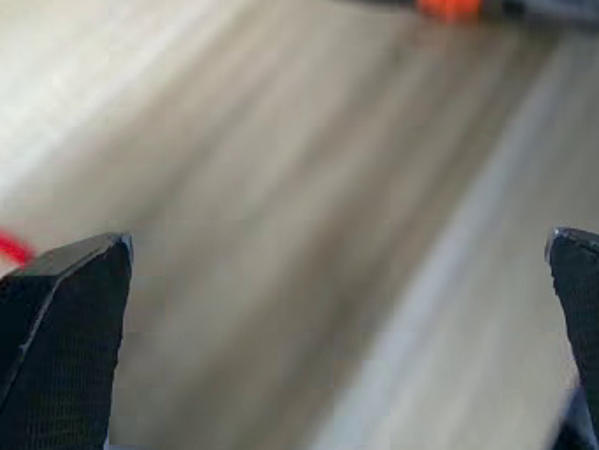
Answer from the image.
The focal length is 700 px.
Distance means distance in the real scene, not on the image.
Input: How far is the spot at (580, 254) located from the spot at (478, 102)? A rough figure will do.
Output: Approx. 18 cm.
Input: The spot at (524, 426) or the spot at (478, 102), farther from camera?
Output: The spot at (478, 102).
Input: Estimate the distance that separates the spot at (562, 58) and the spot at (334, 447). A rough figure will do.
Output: Approx. 18 cm.
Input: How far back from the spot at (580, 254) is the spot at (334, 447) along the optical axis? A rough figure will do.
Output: Approx. 10 cm.
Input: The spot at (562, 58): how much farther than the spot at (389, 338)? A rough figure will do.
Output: Approx. 6 cm.
